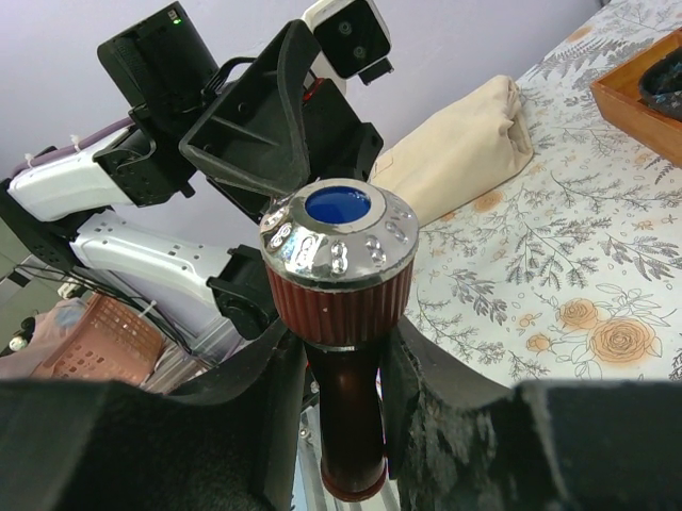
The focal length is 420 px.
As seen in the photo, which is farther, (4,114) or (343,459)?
(4,114)

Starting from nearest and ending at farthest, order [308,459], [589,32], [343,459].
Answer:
[343,459]
[308,459]
[589,32]

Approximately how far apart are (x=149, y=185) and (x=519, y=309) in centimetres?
33.6

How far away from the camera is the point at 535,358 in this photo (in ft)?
1.067

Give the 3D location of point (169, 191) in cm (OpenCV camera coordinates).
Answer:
(-14.3, -5.7, 34.1)

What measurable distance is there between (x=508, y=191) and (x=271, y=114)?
1.225 feet

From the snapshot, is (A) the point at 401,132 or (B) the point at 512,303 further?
(A) the point at 401,132

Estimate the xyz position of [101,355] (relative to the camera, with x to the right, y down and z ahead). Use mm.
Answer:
(-460, 179, 782)

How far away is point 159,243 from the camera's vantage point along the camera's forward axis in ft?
1.593

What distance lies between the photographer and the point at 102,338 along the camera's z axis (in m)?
0.778

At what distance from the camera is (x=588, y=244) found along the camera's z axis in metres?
0.371

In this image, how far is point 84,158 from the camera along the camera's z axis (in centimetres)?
38.0

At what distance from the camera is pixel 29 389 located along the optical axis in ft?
0.112

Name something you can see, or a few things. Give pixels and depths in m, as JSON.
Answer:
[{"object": "silvery cap", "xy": [339, 266], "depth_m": 0.091}]

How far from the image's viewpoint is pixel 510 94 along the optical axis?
586mm

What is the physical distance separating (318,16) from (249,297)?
27.9 centimetres

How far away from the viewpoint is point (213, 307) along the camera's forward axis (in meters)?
0.480

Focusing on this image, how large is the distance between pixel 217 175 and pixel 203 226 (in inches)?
22.84
